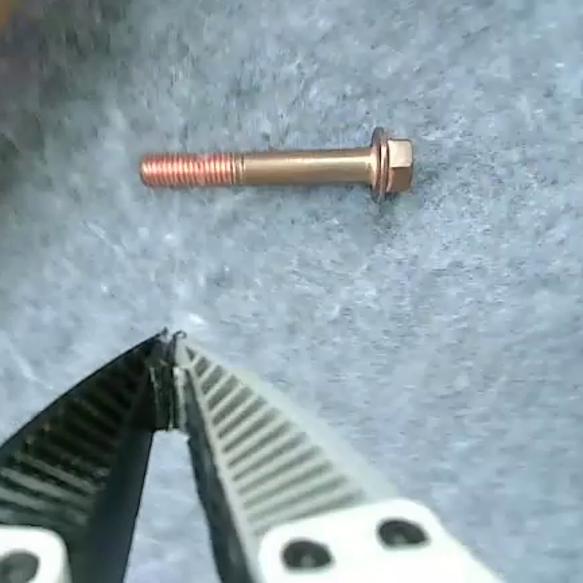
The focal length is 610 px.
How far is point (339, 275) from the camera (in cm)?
18.9
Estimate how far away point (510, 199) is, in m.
0.177
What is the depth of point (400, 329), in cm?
19.5
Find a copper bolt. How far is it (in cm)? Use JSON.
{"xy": [279, 167], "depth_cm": 17.1}
